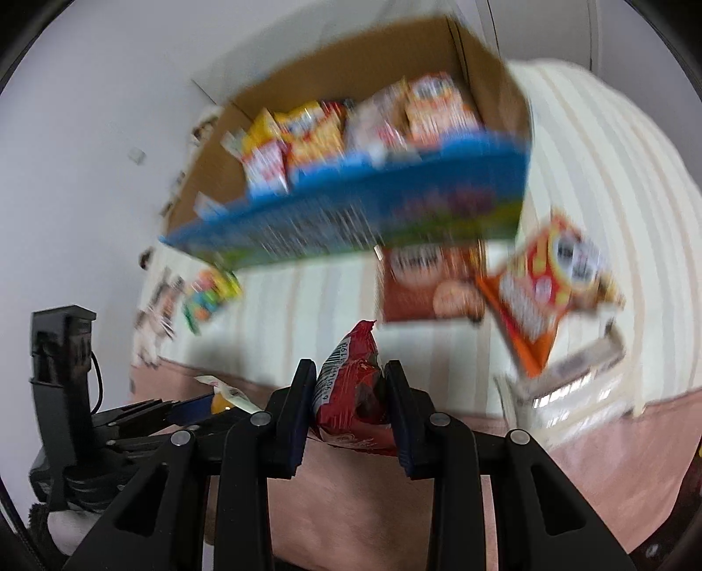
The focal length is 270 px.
[request] Where in the image can you see an orange bag?
[reply] (543, 290)
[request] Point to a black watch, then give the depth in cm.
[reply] No black watch in this image
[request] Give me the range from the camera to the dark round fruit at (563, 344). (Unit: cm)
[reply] Can't see any dark round fruit
[request] Distance of the red wrapped snack at (352, 395) from camera < 6 centimetres?
[reply] No
